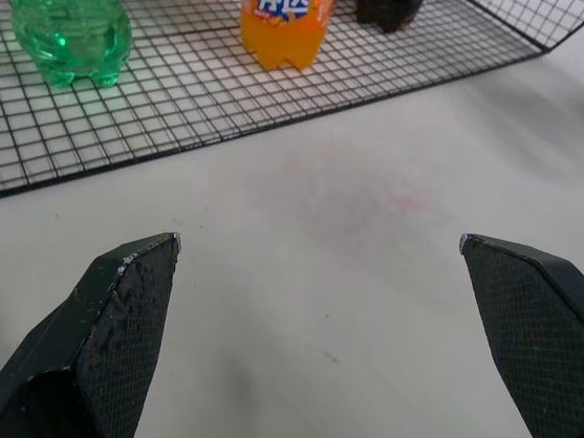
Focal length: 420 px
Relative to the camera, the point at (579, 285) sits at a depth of 0.070 m.
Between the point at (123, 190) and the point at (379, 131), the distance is 0.161 m.
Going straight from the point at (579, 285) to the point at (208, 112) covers 0.215 m.
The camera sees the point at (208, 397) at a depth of 0.140 m.
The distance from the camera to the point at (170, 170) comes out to 0.210 m.
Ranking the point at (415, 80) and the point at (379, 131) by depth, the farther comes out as the point at (415, 80).
